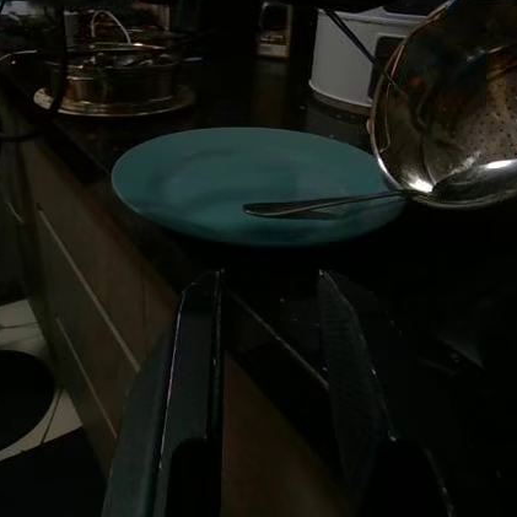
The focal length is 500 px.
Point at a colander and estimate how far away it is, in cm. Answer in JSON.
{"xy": [505, 74], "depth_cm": 34.1}
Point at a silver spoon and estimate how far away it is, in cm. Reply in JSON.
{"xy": [474, 182], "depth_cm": 32.8}
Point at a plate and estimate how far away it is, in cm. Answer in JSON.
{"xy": [190, 179], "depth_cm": 39.9}
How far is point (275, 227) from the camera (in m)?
0.327
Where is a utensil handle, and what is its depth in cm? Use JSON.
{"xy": [264, 209], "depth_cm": 34.1}
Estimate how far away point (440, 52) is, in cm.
36.2
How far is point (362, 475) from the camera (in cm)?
6.9
